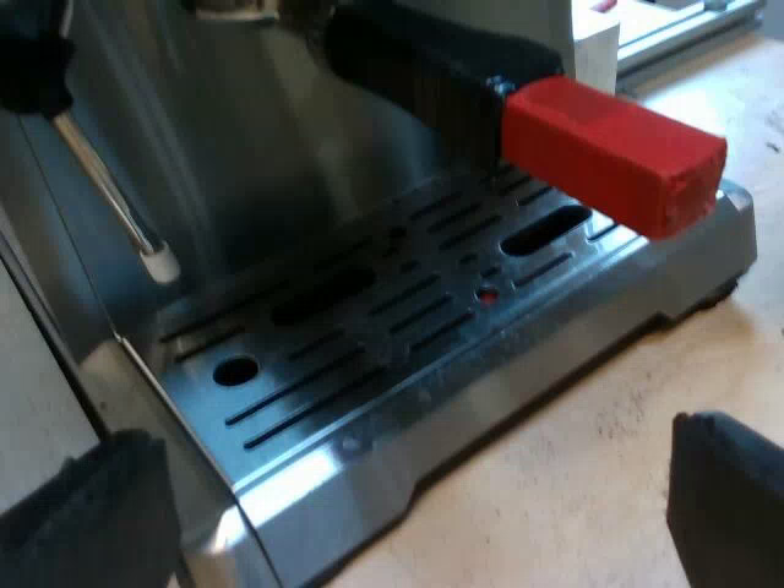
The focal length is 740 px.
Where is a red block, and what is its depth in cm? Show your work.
Location: (641, 165)
Opposite edges: (503, 116), (714, 198)
Size in the image = √((714 − 503)² + (198 − 116)²) = 226 px
Physical size ≈ 4.8 cm
Distance from the camera = focal length × physical size ÷ size in the image = 740 × 4.8 ÷ 226 = 15.7 cm
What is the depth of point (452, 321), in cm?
31.7
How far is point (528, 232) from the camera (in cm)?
37.1
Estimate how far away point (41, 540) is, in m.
0.084
